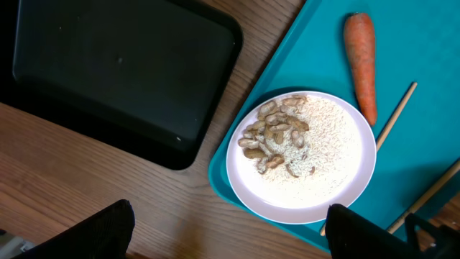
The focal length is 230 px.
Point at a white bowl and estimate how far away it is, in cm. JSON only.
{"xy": [286, 215], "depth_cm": 32.7}
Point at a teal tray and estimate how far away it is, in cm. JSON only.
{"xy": [415, 24], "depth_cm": 25.4}
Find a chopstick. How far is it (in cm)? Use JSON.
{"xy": [392, 121], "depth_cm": 28.6}
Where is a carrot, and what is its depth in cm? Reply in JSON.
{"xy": [358, 29], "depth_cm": 23.7}
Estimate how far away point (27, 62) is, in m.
0.289
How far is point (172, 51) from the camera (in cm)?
27.6
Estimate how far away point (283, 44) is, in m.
0.257
